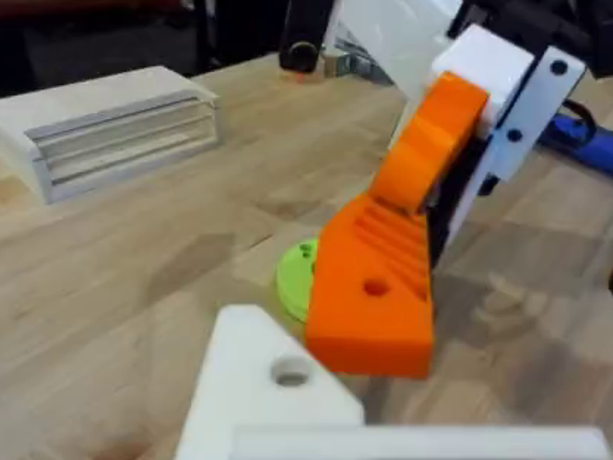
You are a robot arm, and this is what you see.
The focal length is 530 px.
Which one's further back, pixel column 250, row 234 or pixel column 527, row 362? pixel column 250, row 234
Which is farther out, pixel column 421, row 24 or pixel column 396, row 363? pixel column 421, row 24
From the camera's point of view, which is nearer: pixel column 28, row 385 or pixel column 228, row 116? pixel column 28, row 385
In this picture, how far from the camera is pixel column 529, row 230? 48.4 centimetres
